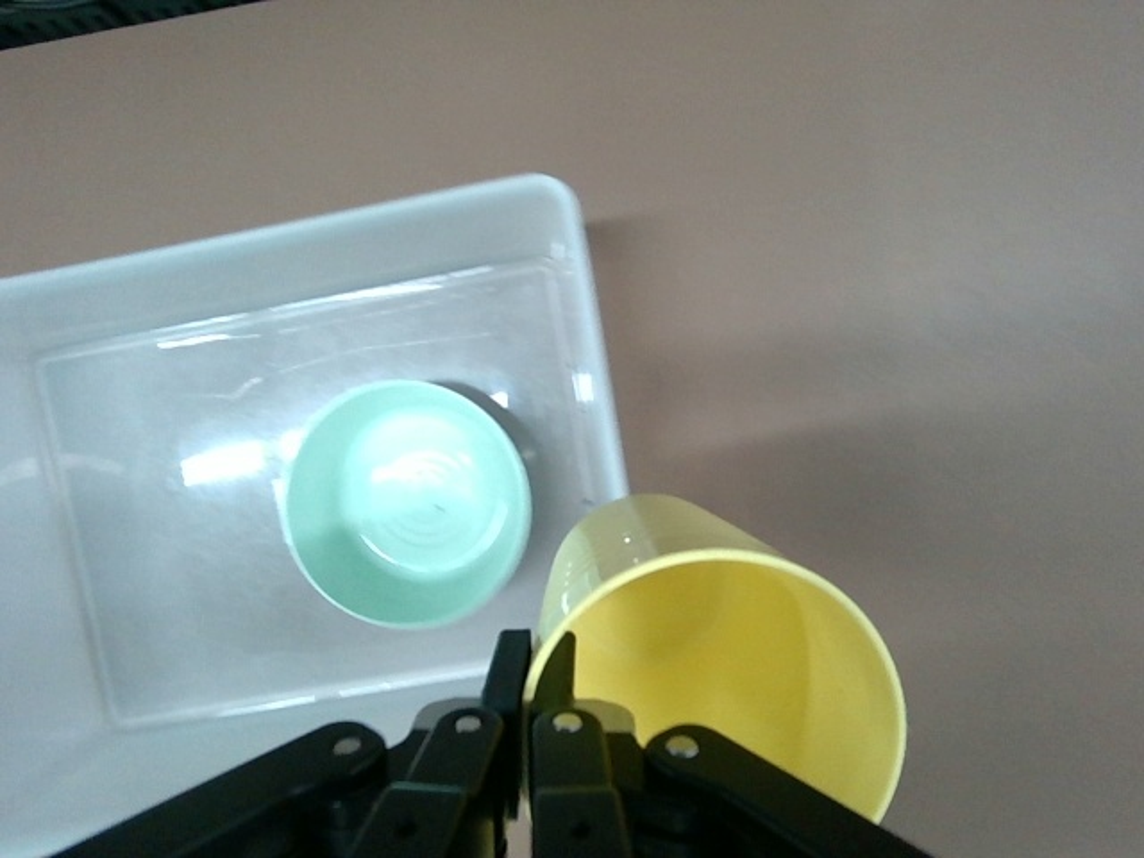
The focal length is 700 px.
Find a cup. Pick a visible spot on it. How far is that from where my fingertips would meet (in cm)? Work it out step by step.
Where the fingertips would meet: pixel (534, 698), depth ≈ 16.4 cm
Cup: pixel (406, 508), depth ≈ 37.6 cm
Forward = object depth − fingertip depth = 37.6 − 16.4 = 21.2 cm
Right of the fingertips ≈ -8.2 cm
Down from the fingertips ≈ -2.3 cm
Distance = √(forward² + right² + down²) = √(21.2² + (-8.2)² + (-2.3)²) = 22.8 cm
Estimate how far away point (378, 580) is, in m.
0.370
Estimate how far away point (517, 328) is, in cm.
36.8
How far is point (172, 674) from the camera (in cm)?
38.3
